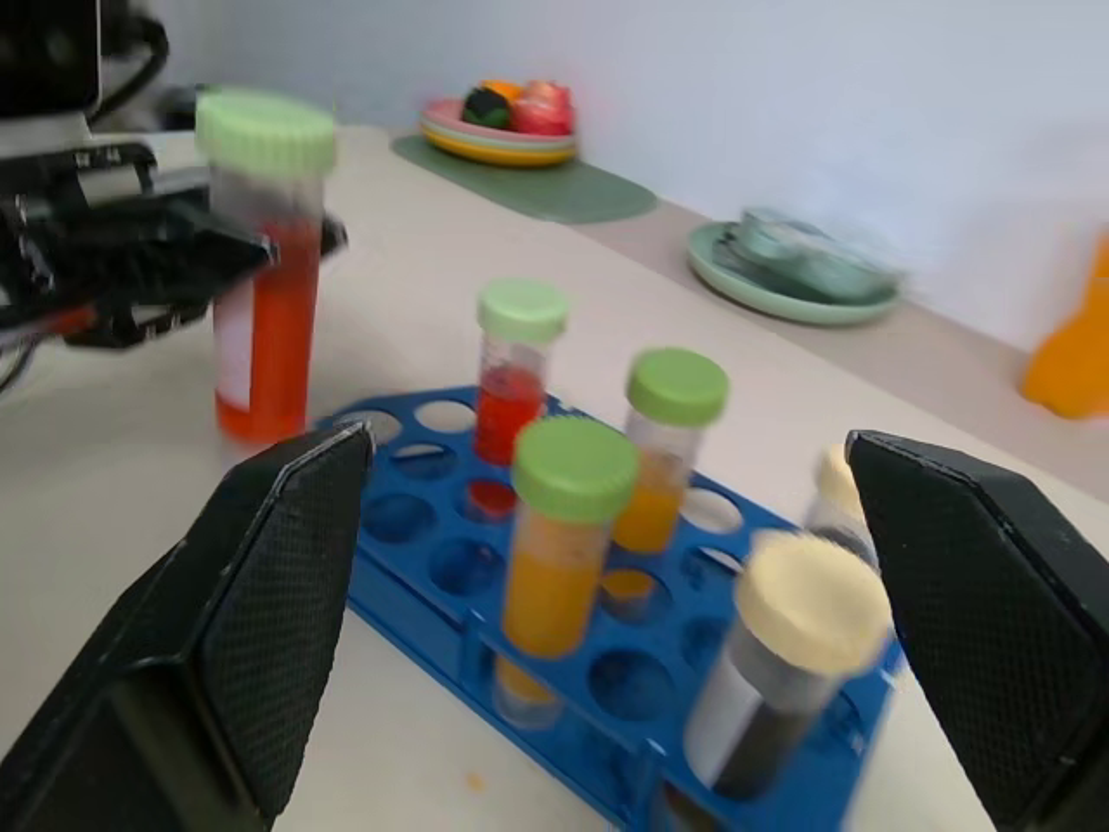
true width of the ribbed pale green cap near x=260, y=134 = 3.5 cm
